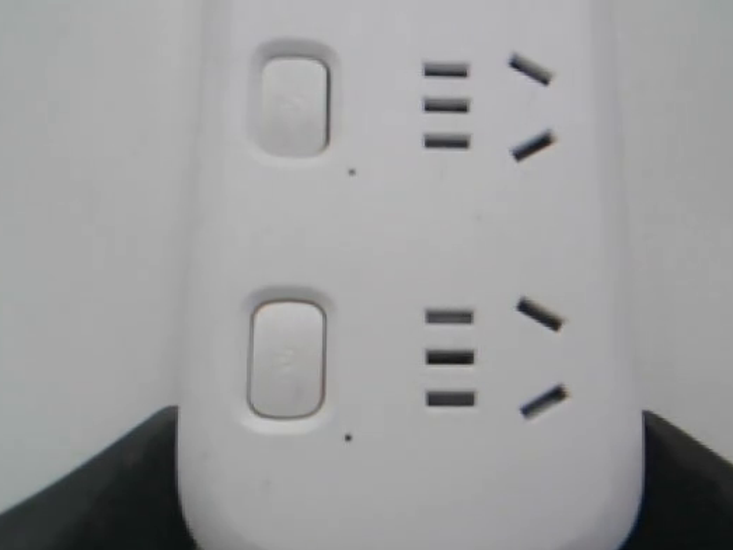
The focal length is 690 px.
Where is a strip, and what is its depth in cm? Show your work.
Location: (407, 279)
Endpoints: (189, 291), (620, 291)
Size in the image = 620 − 189 = 431 px
Physical size ≈ 6.1 cm
Distance from the camera = focal length × physical size ÷ size in the image = 690 × 6.1 ÷ 431 = 9.8 cm
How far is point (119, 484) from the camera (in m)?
0.088
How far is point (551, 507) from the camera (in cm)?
9.0
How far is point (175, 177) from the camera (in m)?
0.133
